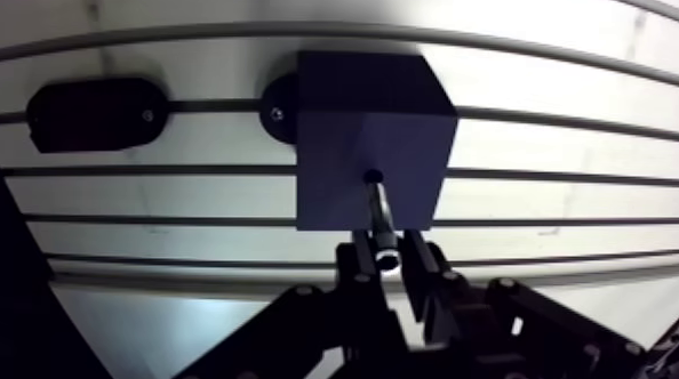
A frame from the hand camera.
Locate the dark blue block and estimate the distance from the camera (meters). x=370, y=134, 0.20 metres
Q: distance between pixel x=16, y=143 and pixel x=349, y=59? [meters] 0.25 metres
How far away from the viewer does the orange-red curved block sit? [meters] no orange-red curved block in view
